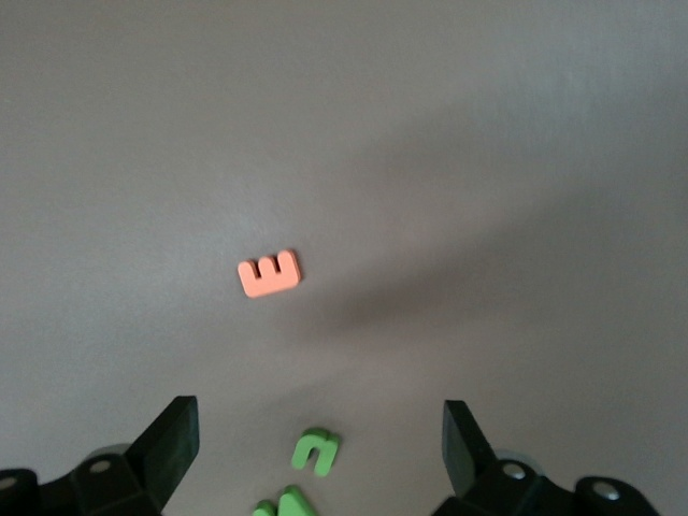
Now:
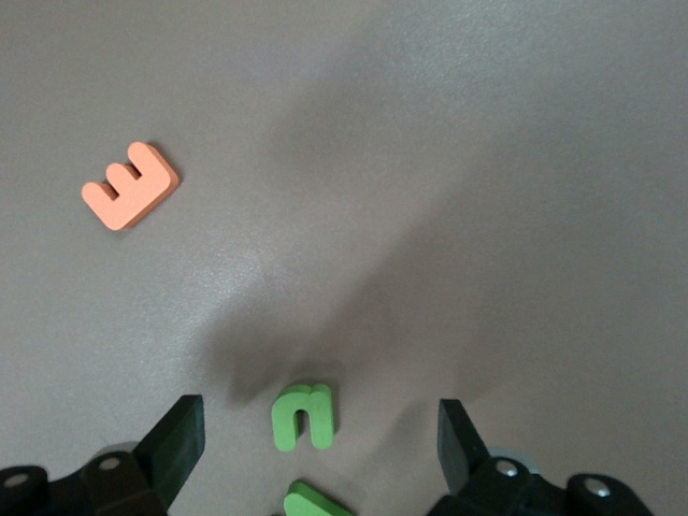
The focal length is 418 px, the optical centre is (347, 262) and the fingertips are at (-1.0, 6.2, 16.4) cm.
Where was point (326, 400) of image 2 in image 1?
[334, 447]
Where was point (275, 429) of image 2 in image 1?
[295, 453]
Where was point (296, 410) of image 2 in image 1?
[312, 447]
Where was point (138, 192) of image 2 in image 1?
[273, 280]
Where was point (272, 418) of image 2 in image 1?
[295, 447]
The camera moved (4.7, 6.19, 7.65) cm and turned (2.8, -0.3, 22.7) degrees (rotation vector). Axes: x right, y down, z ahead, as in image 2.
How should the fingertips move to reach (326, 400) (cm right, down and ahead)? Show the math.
Match in image 1: (334, 447)
Lens distortion: small
With the camera's turn undone = (334, 447) rotated by (-2.8, 0.3, -22.7) degrees = (414, 461)
Shift in x = 414 - 326 = 88 px
Pixels from centre = 414 - 347 = 67 px
Depth = (focal length × move right - pixels from centre × move ahead) / shift = (418 × 4.7 - 67 × 7.65) / 88 = (1964.6 - 512.55) / 88 = 1452.05 / 88 = 16.5 cm
Right of the camera = (x - centre x) × depth / focal length = (326 - 347) × 16.5 / 418 = -0.8 cm
Down from the camera = (y - centre y) × depth / focal length = (400 - 262) × 16.5 / 418 = 5.4 cm
From the fingertips = (right, down, depth) - fingertips = (-0.8, 5.4, 16.5) - (-1.0, 6.2, 16.4) = (0.2, -0.8, 0.1) cm
Would the fingertips close on that exact spot? yes
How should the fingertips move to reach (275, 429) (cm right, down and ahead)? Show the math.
Match in image 1: (295, 453)
Lens distortion: small
With the camera's turn undone = (295, 453) rotated by (-2.8, 0.3, -22.7) degrees = (380, 483)
Shift in x = 380 - 275 = 105 px
Pixels from centre = 380 - 347 = 33 px
Depth = (focal length × move right - pixels from centre × move ahead) / shift = (418 × 4.7 - 33 × 7.65) / 105 = (1964.6 - 252.45) / 105 = 1712.15 / 105 = 16.3 cm
Right of the camera = (x - centre x) × depth / focal length = (275 - 347) × 16.3 / 418 = -2.8 cm
Down from the camera = (y - centre y) × depth / focal length = (429 - 262) × 16.3 / 418 = 6.5 cm
From the fingertips = (right, down, depth) - fingertips = (-2.8, 6.5, 16.3) - (-1.0, 6.2, 16.4) = (-1.8, 0.3, -0.1) cm
Would the fingertips close on that exact spot? yes
